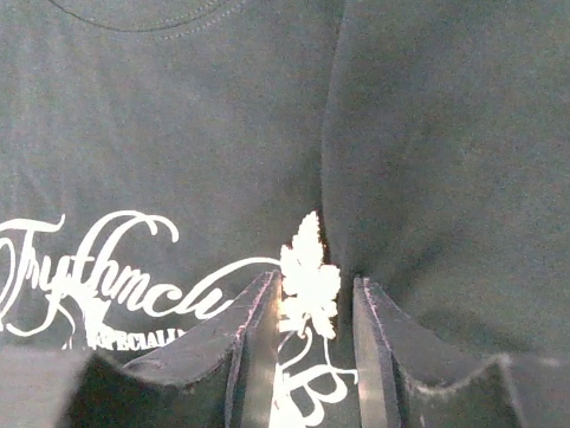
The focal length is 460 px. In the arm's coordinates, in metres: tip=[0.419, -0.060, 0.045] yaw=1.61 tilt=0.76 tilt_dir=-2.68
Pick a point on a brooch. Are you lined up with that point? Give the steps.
Brooch: at (309, 273)
Where the gripper would land if lowered vertically: (329, 275)
Gap right in the image ≈ -0.007 m
Gap up in the image ≈ -0.001 m
Image right, in the arm's axes = (cos(yaw), sin(yaw)) = (cos(1.61), sin(1.61)) = (-0.039, 0.999)
Image up, in the arm's axes = (-sin(yaw), cos(yaw)) = (-0.999, -0.039)
Move = gap right · image right + gap up · image up = -0.007 · (-0.039, 0.999) + (-0.001) · (-0.999, -0.039) = (0.001, -0.007) m
Goal = tip + move = (0.419, -0.060) + (0.001, -0.007) = (0.420, -0.067) m
Distance to move = √(0.001² + (-0.007)²) = 0.007 m
Lined up (within 0.02 m)? 0.007 < 0.02, so yes
